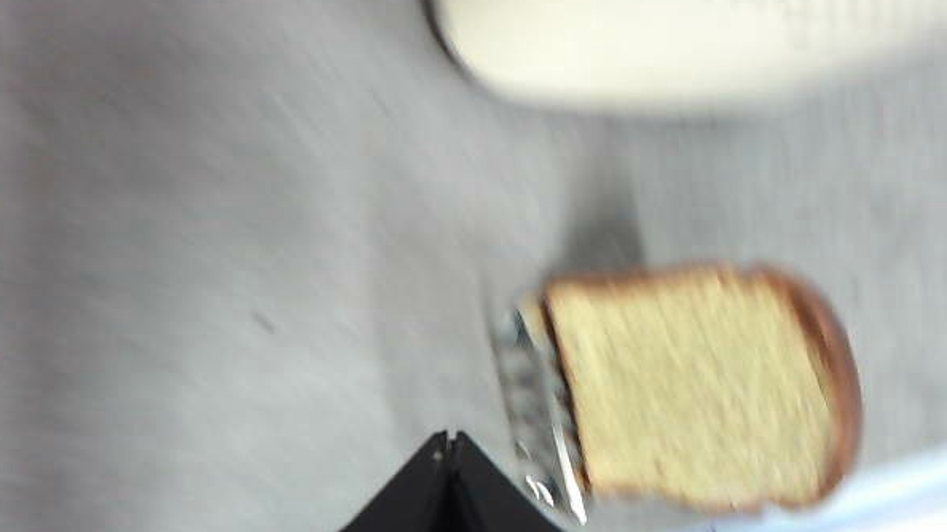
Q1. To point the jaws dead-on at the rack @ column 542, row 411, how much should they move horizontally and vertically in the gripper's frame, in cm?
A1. right by 4.7 cm / down by 10.5 cm

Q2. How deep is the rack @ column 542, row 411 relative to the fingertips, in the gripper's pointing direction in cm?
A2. 20.9 cm

